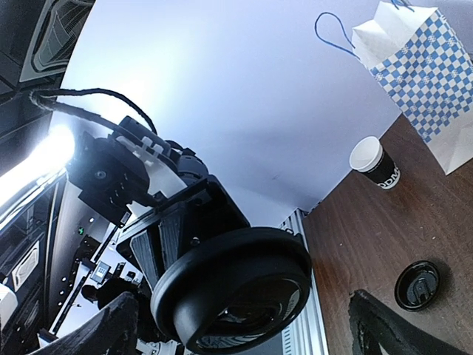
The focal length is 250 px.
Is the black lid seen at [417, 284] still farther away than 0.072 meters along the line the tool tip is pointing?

yes

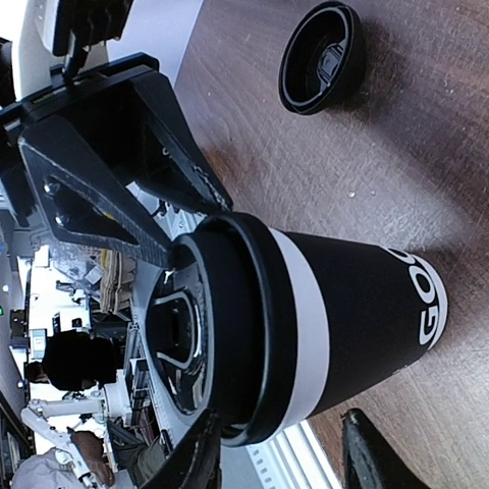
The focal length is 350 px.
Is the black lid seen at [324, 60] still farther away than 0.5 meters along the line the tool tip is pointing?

no

